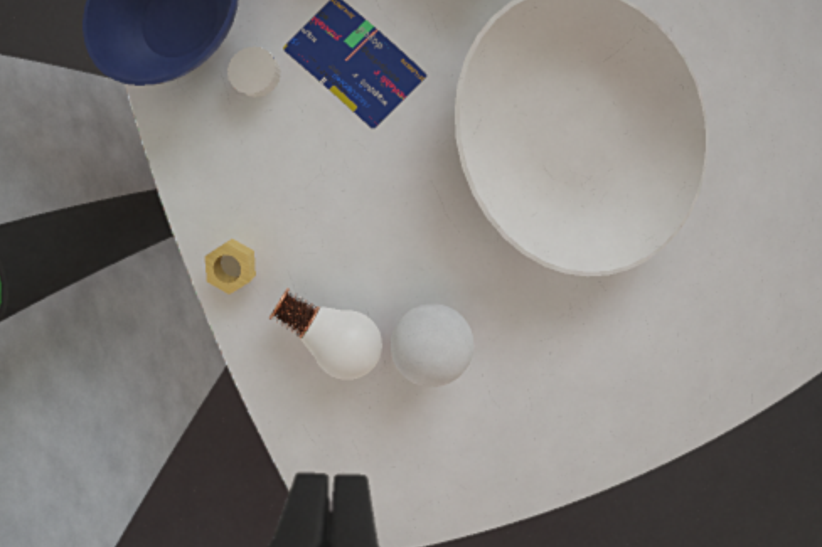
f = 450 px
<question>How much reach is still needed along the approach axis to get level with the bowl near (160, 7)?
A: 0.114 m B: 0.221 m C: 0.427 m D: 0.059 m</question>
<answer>B</answer>
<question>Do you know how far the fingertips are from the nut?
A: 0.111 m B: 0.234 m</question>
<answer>B</answer>
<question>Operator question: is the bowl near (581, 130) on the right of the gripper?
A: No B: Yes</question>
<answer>B</answer>
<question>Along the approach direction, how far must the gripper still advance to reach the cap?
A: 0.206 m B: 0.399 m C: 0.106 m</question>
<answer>A</answer>
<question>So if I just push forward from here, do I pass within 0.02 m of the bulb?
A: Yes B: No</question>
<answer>B</answer>
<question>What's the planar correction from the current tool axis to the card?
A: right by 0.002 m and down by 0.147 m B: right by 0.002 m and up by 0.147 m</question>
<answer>B</answer>
